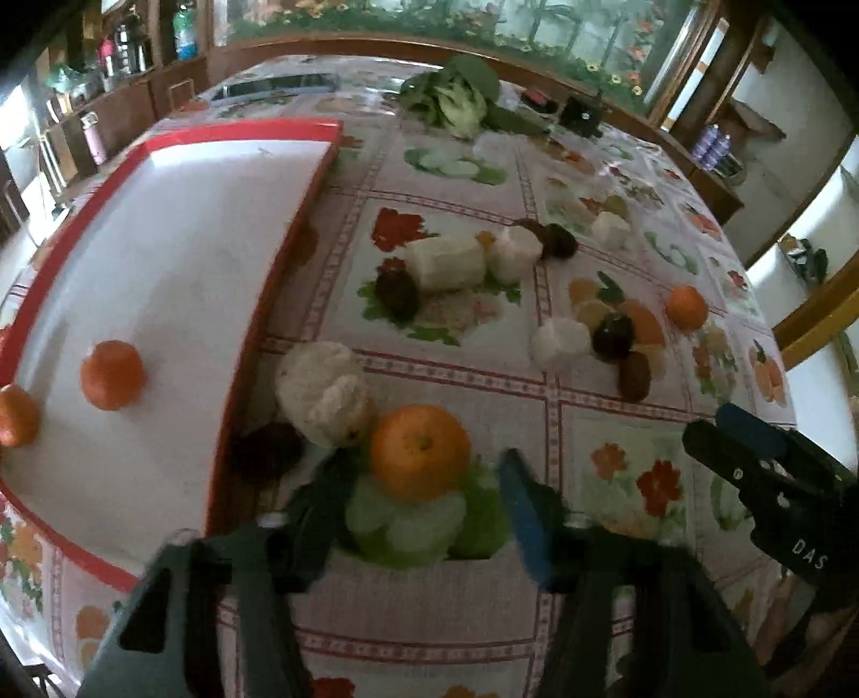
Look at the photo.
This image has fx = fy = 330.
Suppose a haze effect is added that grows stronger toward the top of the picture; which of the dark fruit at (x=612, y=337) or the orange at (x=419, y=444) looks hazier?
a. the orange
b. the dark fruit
b.

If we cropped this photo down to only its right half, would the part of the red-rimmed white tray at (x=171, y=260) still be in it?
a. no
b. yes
a.

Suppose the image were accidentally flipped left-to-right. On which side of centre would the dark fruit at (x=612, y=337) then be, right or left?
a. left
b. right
a.

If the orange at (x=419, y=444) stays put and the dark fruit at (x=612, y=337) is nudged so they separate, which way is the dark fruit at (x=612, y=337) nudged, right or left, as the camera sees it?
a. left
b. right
b.

